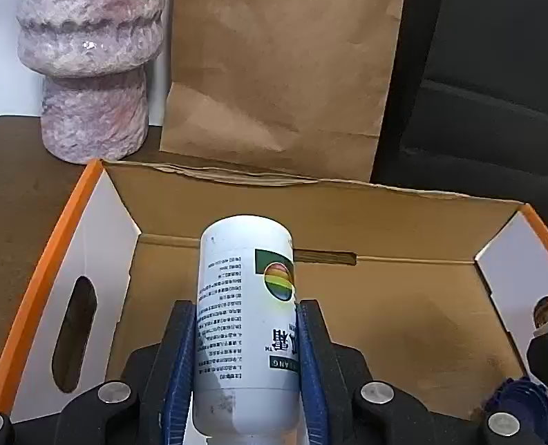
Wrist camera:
In the actual world, the point at [473, 123] is how far from the point at [361, 72] in centimeters? No need to be exact.
=> 11 centimeters
From the camera, how far is the point at [473, 123] in centimeters? No need to be exact.
=> 34 centimeters
What distance separates the point at [217, 410] from the camera in centimeters? No need to be exact.
=> 9 centimeters
which one closer to camera, the point at [343, 436] or the point at [394, 233]?
=> the point at [343, 436]
What's the camera depth reading for the point at [476, 65] in centimeters? No need to be exact.
=> 31 centimeters
From the camera, how far is the point at [537, 4] in centimeters? No need to be exact.
=> 27 centimeters
Give me the depth of the point at [361, 72]. [centimeters] No need to be exact.
=> 35 centimeters
